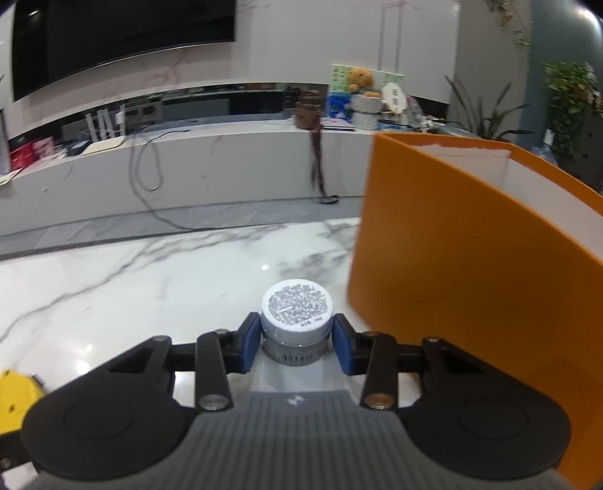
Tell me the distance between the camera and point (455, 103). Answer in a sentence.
Point (455, 103) sits about 1304 millimetres away.
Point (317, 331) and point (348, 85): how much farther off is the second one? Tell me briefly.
By about 1021 millimetres.
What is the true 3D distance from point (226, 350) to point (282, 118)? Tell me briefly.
approx 1354 millimetres
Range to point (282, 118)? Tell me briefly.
Estimated at 1261 millimetres.
